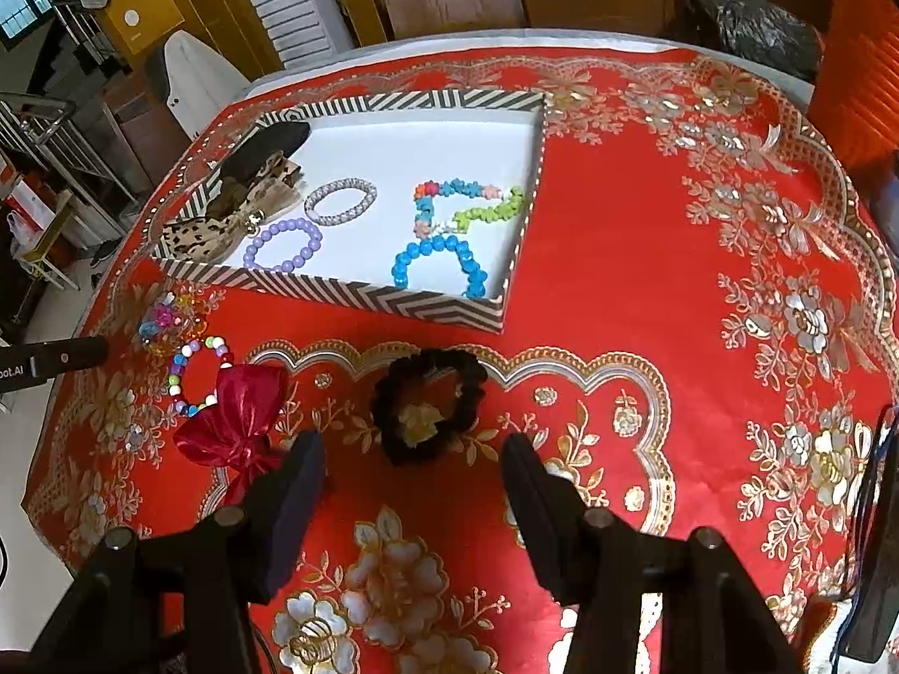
Vertical direction in the photo, the striped tray at <485, 314> to the red satin bow: down.
Since the striped tray at <485, 314> won't move, the red satin bow must go to the right in the image to meet it.
direction to move the black scrunchie to reach the red satin bow, left or right: left
